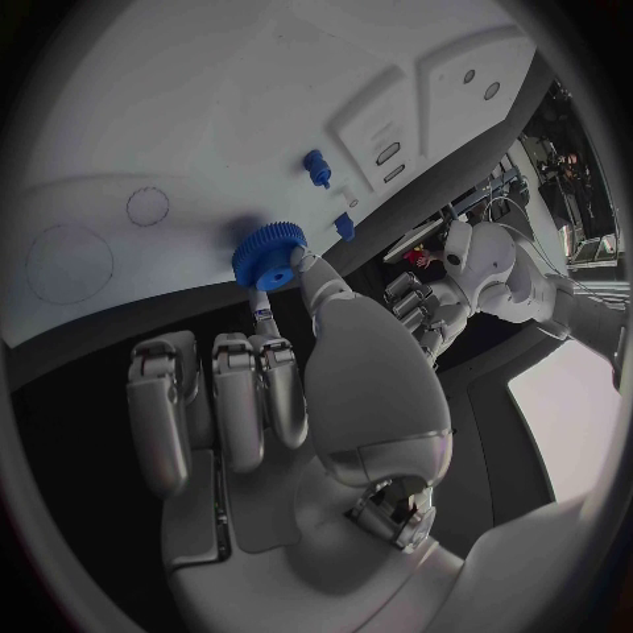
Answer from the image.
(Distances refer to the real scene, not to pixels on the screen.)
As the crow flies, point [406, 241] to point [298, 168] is 173cm.
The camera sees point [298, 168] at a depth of 10cm.
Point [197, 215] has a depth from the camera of 9cm.
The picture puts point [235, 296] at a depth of 25cm.
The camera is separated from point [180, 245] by 10cm.
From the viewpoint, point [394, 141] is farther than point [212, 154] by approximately 4cm.
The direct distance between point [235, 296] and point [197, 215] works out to 17cm.
